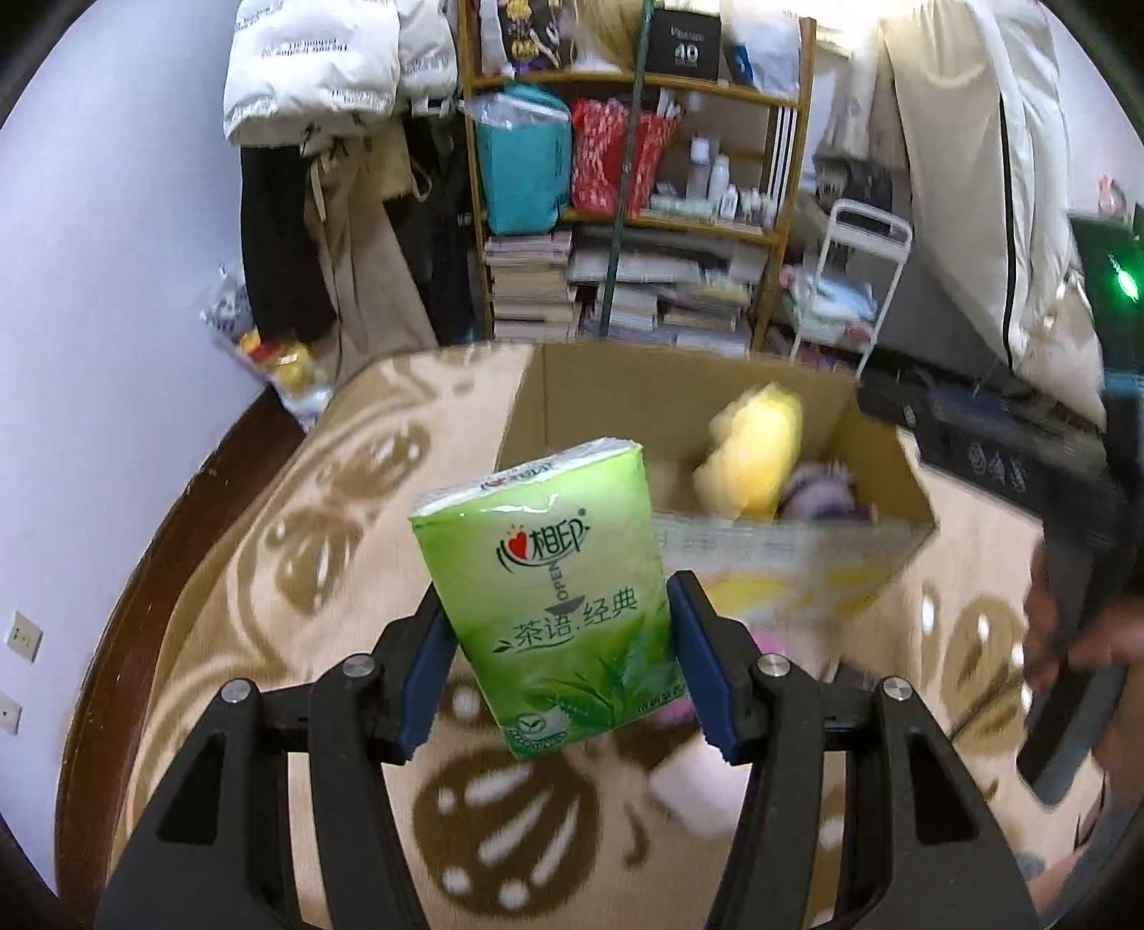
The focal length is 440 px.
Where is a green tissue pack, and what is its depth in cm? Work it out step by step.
Pixel: (542, 556)
Edge pixels: (456, 634), (662, 565)
Size in pixels = sqrt((662 - 456)^2 + (634 - 565)^2) = 217 px
Real size: about 4.9 cm
Depth = focal length * real size / size in pixels = 440 * 4.9 / 217 = 9.9 cm
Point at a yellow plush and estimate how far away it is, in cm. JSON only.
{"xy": [752, 476], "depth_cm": 25.6}
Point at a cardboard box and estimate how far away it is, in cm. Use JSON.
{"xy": [760, 573], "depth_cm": 20.9}
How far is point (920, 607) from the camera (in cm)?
25.4
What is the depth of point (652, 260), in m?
0.922
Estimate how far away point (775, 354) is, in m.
1.008
